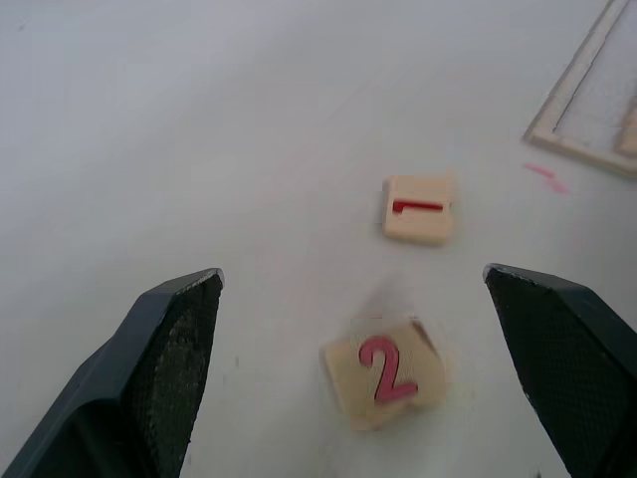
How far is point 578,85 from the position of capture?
22.0cm

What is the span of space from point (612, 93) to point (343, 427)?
0.742 feet

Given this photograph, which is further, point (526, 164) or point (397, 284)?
point (526, 164)

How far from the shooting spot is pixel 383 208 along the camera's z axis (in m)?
0.173

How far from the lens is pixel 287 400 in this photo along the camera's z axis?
12.5 cm

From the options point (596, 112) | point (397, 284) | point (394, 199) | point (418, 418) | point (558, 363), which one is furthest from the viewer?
point (596, 112)

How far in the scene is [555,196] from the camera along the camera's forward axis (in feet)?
0.568

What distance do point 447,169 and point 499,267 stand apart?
96mm

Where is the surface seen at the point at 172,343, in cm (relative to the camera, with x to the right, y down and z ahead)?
(-2.6, 1.9, 6.9)

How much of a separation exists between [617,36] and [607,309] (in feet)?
0.877

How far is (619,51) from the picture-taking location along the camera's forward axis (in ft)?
0.780

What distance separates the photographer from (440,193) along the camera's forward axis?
174 mm

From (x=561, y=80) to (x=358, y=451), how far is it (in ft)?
0.752

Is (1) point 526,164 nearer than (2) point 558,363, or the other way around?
(2) point 558,363

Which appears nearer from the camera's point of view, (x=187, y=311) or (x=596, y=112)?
(x=187, y=311)

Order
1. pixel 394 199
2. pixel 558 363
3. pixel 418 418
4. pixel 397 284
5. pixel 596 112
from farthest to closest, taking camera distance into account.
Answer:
1. pixel 596 112
2. pixel 394 199
3. pixel 397 284
4. pixel 418 418
5. pixel 558 363

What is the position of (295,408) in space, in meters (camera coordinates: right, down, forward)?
(-0.007, 0.054, 0.124)

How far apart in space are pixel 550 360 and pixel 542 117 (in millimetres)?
175

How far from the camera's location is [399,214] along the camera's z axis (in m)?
0.169

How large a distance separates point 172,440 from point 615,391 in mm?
72

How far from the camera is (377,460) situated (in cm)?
11.4

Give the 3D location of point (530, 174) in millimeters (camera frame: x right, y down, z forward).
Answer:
(99, -29, 182)

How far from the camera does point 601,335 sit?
64 mm
